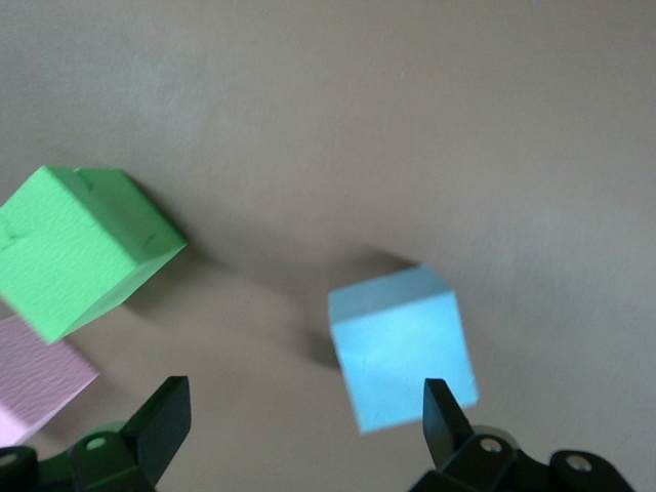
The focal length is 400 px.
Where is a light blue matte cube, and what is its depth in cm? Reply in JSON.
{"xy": [397, 333], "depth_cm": 18.9}
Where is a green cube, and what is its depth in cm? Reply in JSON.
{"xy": [83, 238], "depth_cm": 17.8}
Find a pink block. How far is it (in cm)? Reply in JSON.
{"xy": [42, 376], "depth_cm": 22.4}
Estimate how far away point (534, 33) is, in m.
0.220
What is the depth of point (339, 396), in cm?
26.0
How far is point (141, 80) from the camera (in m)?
0.224
